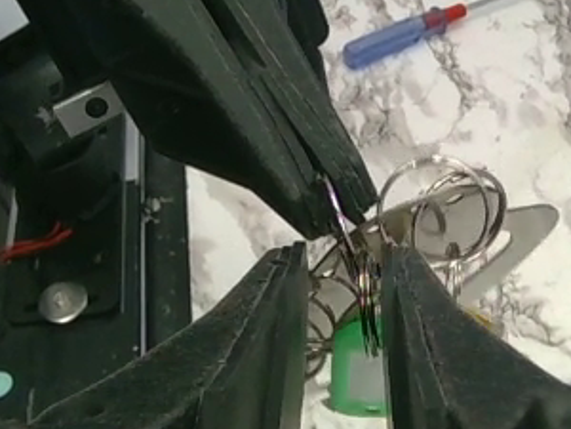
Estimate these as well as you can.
- the spot at pixel [195, 163] or the spot at pixel [120, 174] in front: the spot at pixel [195, 163]
- farther from viewpoint the spot at pixel [153, 319] vs the spot at pixel [176, 410]: the spot at pixel [153, 319]
- camera range to the spot at pixel [157, 195]: 22 inches
- the spot at pixel [238, 361] distance from lens: 4 inches
- the spot at pixel [393, 61] z distance from camera: 24 inches
- the spot at pixel [393, 61] ↔ the spot at pixel [238, 361] distance: 22 inches
